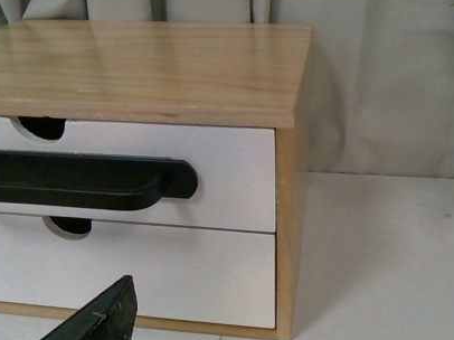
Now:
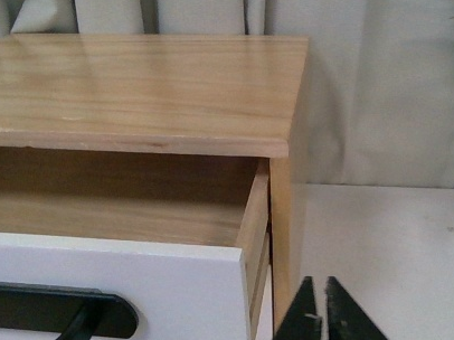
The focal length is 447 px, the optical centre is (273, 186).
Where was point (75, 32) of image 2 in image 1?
[85, 19]
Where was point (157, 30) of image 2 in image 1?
[164, 18]
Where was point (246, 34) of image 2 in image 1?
[252, 22]
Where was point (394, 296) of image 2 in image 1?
[391, 277]
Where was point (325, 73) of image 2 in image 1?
[328, 62]
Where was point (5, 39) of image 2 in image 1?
[16, 24]
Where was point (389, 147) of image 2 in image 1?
[389, 136]
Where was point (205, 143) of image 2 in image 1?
[214, 113]
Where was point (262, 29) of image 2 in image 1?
[267, 18]
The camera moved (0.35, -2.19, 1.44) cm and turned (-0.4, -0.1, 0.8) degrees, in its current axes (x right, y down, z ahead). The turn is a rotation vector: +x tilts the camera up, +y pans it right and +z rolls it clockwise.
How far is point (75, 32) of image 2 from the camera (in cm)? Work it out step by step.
Match in image 1: (85, 19)
Lens distortion: small
Without the rotation = (85, 19) rotated by (0.4, 0.1, -0.8) degrees = (83, 18)
Shift in y = 18 - 32 = -14 px
Pixels from centre = 18 - 186 = -168 px
Depth = (focal length * move down - pixels from centre * move ahead) / shift = (447 * (-2.19) - (-168) * 1.44) / (-14) = (-978.93 - (-241.92)) / (-14) = -737.01 / (-14) = 52.6 cm
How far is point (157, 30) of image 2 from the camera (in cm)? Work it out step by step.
Match in image 1: (164, 18)
Lens distortion: small
Without the rotation = (164, 18) rotated by (0.4, 0.1, -0.8) degrees = (162, 16)
Shift in y = 16 - 30 = -14 px
Pixels from centre = 16 - 186 = -170 px
Depth = (focal length * move down - pixels from centre * move ahead) / shift = (447 * (-2.19) - (-170) * 1.44) / (-14) = (-978.93 - (-244.8)) / (-14) = -734.13 / (-14) = 52.4 cm
